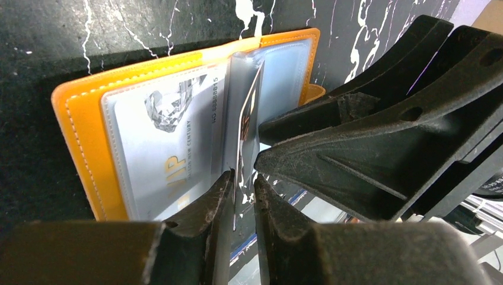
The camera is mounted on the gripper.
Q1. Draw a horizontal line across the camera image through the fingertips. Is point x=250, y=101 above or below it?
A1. above

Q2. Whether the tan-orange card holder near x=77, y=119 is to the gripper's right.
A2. no

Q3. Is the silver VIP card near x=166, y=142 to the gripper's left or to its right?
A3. left

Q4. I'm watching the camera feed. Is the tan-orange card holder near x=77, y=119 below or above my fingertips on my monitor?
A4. above

